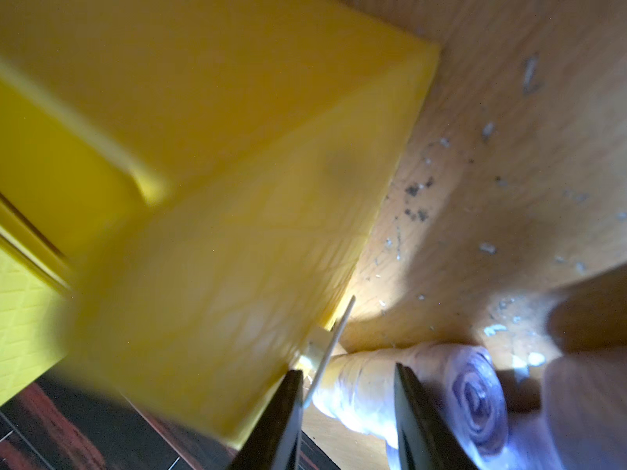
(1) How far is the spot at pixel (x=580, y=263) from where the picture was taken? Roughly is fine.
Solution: 0.06 m from the camera.
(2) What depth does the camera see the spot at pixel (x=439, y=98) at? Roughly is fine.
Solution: 0.06 m or so.
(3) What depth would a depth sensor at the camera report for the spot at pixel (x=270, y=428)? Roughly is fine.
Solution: Approximately 0.07 m.
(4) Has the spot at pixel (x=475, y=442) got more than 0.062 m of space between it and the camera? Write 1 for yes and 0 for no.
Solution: 1
